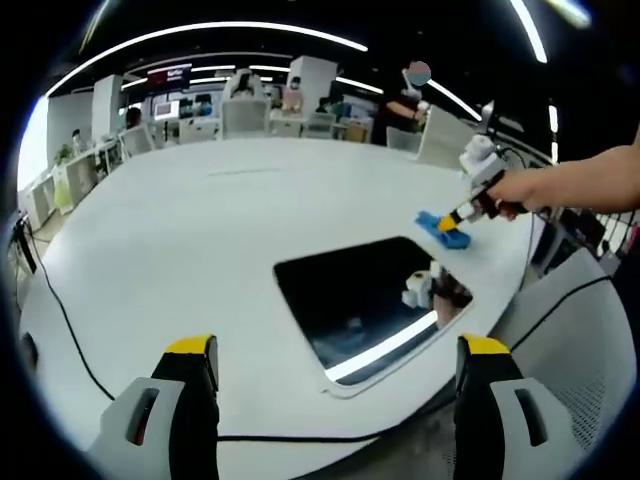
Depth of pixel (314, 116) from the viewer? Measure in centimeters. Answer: 279 cm
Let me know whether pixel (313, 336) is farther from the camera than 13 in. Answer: no
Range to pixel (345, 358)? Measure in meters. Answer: 0.16 m
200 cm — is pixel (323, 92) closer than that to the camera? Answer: no
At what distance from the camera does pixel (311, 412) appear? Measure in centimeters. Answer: 12 cm
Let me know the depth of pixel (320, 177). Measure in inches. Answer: 21 in
